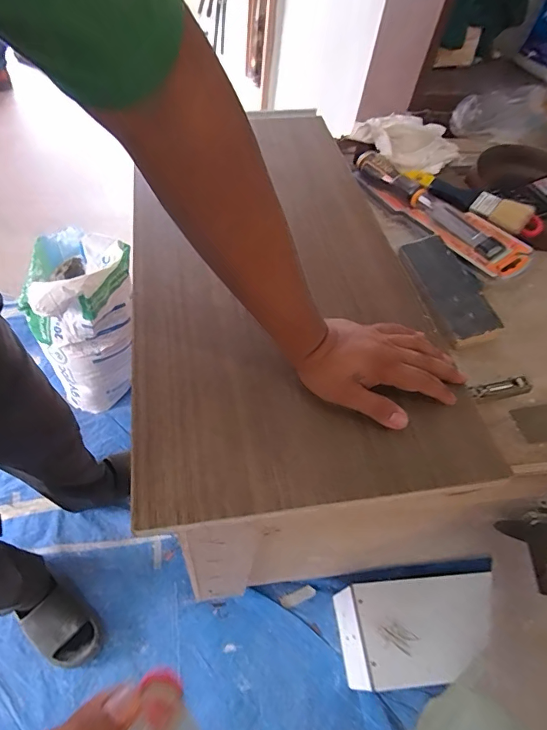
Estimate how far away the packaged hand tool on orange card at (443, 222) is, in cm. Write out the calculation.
Opposite edges: (358, 156), (524, 269)
True size ≈ 29.4 cm
Apparent size = √((524 − 358)² + (269 − 156)²) = 201 px
Focal length ≈ 430 px
Depth = focal length × true size / apparent size = 430 × 29.4 / 201 = 62.9 cm
